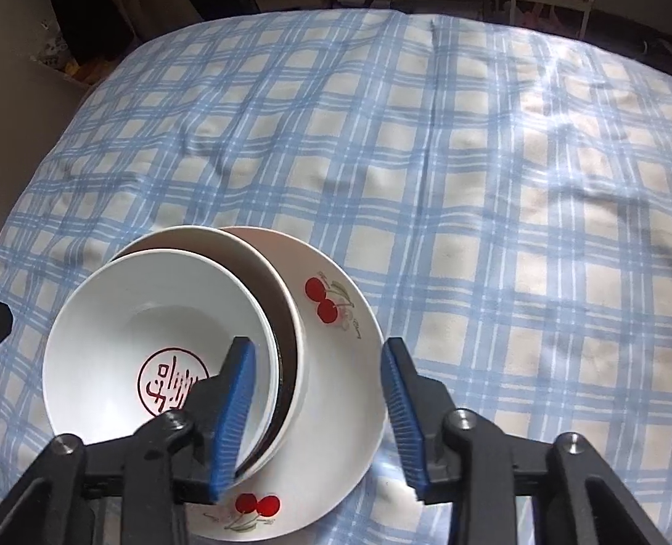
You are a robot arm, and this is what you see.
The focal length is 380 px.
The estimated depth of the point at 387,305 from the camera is twenty-three centimetres.
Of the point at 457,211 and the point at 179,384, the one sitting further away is the point at 457,211.
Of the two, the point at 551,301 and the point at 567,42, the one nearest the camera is the point at 551,301.
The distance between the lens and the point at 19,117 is eighty-one centimetres.
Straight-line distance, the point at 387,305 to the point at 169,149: twenty-four centimetres.
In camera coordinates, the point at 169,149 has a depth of thirty-two centimetres.
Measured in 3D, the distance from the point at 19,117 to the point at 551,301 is one hundred thirty-six centimetres.
